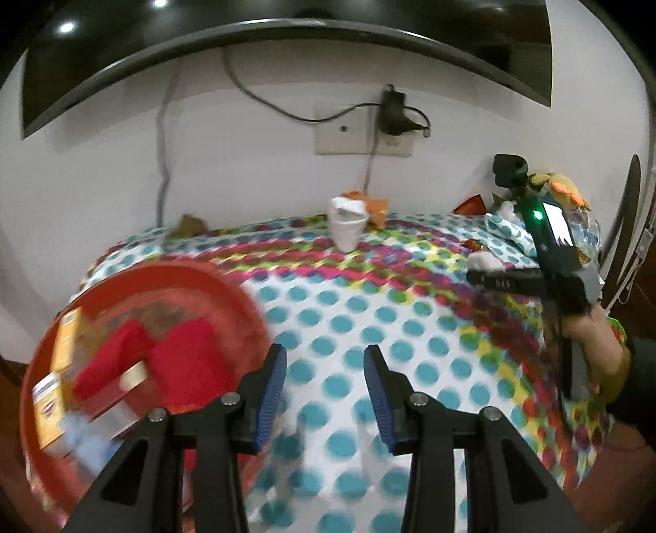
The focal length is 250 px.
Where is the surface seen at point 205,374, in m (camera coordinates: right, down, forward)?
(-0.075, 0.058, 0.140)

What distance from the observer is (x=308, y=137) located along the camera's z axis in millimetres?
350

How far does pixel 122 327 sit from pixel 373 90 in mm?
455

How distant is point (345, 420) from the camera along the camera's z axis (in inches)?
7.00

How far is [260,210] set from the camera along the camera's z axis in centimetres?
41.6

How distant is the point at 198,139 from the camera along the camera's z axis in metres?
0.311

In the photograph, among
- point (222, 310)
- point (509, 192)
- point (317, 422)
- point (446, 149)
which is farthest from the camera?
point (509, 192)

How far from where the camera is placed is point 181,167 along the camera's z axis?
33.3cm

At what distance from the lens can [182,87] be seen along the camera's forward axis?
247 millimetres

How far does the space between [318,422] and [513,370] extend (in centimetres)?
20.7

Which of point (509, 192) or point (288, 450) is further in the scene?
point (509, 192)

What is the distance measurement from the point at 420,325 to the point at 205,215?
38.2 centimetres

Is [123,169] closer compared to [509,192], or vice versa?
[123,169]

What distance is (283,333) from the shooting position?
246mm

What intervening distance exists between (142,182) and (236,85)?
22.6cm

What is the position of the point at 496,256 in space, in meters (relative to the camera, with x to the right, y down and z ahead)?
(0.301, -0.045, 0.363)

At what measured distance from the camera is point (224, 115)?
0.975 ft
